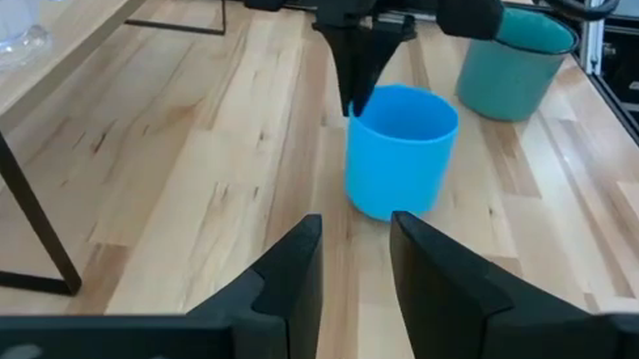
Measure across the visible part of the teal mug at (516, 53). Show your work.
Actual span ≈ 13.4 cm
Edge pixels: (479, 113), (542, 14)
Apparent span = √((542 − 479)² + (113 − 14)²) = 117 px
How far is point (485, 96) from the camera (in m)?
0.480
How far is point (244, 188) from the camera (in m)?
0.384
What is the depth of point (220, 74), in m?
0.518
